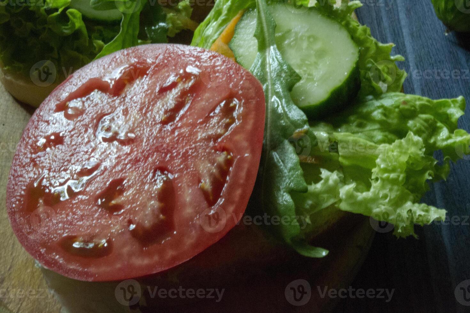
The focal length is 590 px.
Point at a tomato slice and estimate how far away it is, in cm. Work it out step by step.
Position in the image: (137, 163)
Edge pixels: (22, 243), (255, 78)
Size in pixels = √((255 − 22)² + (243 − 78)²) = 286 px
Physical size ≈ 7.5 cm
Depth = focal length × physical size ÷ size in pixels = 590 × 7.5 ÷ 286 = 15.5 cm
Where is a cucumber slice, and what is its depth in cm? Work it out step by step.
Position in the image: (307, 55)
Edge pixels: (245, 13), (358, 91)
Size in pixels = √((358 − 245)² + (91 − 13)²) = 137 px
Physical size ≈ 4.2 cm
Depth = focal length × physical size ÷ size in pixels = 590 × 4.2 ÷ 137 = 18.1 cm
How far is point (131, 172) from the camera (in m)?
0.151
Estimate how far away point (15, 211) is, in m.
0.155
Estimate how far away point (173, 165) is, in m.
0.150
